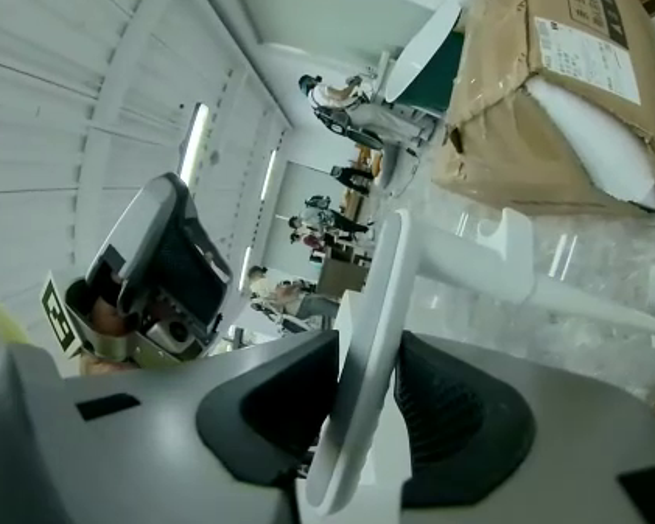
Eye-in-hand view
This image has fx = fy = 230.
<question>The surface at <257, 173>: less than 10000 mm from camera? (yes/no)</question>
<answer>Yes.</answer>
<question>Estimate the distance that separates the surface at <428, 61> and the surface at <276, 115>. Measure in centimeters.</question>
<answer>438.4 cm.</answer>
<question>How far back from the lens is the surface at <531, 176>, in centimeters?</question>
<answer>35.3 cm.</answer>
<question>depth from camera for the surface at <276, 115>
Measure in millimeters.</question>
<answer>4529 mm.</answer>
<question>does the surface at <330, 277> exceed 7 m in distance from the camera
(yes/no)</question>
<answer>No.</answer>
